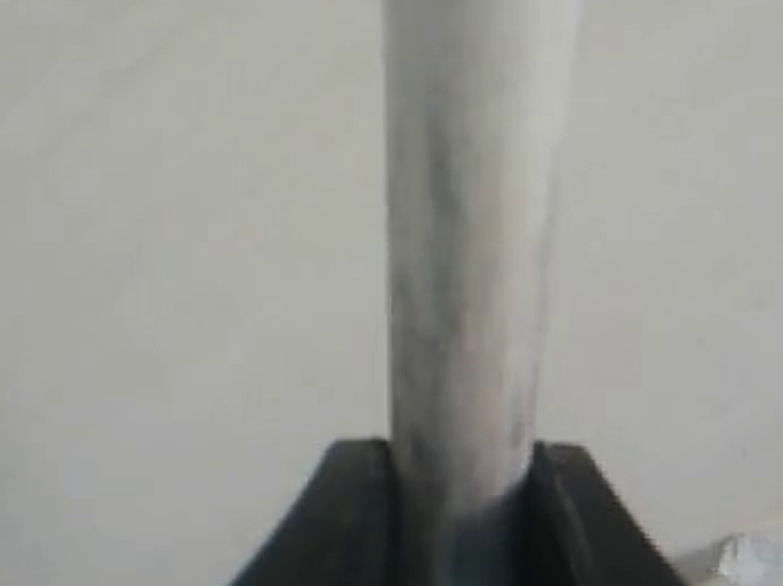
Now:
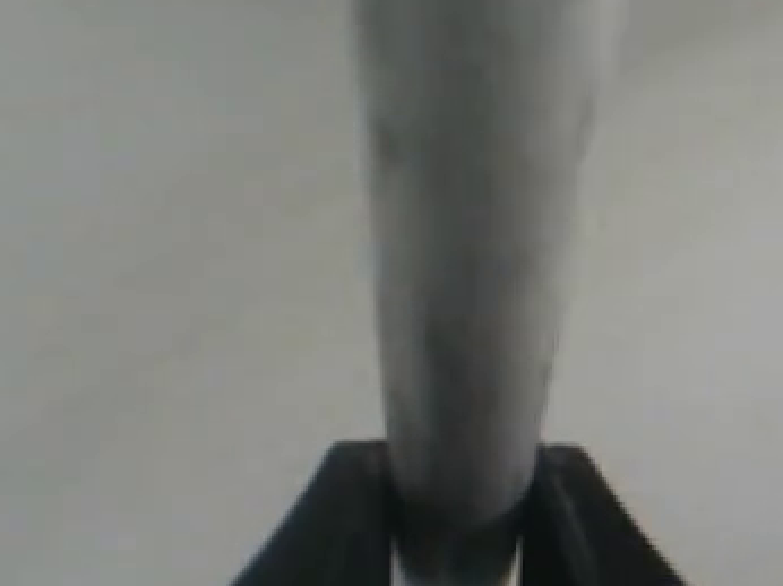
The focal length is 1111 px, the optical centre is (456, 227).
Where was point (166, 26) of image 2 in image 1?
out of view
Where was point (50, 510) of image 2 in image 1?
out of view
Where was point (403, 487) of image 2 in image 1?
on the gripper
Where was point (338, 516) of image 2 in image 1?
on the gripper
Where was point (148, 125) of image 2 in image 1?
out of view
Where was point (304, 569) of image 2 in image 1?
on the gripper
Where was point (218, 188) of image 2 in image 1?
out of view
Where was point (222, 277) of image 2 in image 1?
out of view
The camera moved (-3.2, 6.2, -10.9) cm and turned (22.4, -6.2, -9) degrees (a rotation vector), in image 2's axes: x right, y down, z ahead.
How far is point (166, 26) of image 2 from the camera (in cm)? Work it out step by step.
Same point in image 1: out of view, so can't triangulate
Depth by eye ~ 29.2 cm
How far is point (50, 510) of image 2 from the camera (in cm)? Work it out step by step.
Same point in image 1: out of view, so can't triangulate
Depth by eye ~ 30.3 cm
